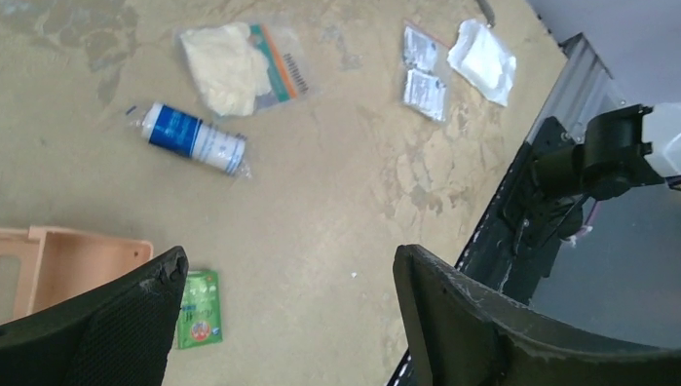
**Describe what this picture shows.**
Two dark gripper fingers are open over a worn tan surface with several small packaged items, a green packet and part of an orange-pink tray, with robot hardware off to the right.

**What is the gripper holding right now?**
Nothing, it's empty.

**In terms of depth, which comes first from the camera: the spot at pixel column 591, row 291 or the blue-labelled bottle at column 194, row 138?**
blue-labelled bottle at column 194, row 138

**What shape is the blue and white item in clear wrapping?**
It is shaped like a cylinder.

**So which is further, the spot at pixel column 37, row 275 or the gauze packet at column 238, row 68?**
gauze packet at column 238, row 68

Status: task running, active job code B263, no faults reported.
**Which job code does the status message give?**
B263

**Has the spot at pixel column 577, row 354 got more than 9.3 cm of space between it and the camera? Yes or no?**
no

